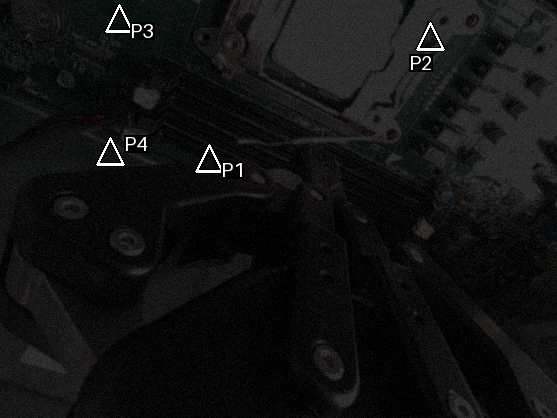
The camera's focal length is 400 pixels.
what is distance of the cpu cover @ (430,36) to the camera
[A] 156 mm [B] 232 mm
A
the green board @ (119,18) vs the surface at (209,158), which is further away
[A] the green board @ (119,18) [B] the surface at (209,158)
B
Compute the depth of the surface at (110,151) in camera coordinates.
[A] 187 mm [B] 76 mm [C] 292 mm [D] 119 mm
A
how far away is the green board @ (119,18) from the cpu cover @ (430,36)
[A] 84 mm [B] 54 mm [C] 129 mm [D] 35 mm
C
